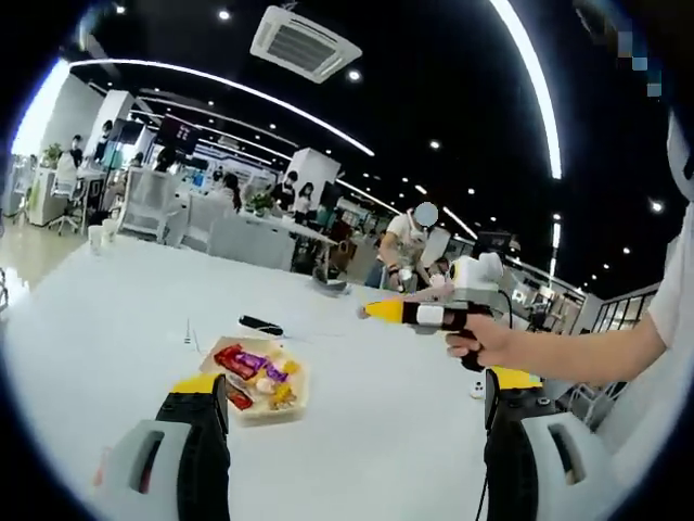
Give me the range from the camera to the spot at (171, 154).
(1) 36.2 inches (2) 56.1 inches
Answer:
2
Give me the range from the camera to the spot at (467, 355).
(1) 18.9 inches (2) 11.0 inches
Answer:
2
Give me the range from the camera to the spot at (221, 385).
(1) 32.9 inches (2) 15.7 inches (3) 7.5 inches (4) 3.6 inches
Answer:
4
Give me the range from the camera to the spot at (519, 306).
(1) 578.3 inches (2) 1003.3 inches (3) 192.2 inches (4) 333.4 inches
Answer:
3
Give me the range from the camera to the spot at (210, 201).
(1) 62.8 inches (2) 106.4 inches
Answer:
1
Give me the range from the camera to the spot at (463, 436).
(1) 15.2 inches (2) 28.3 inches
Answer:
1
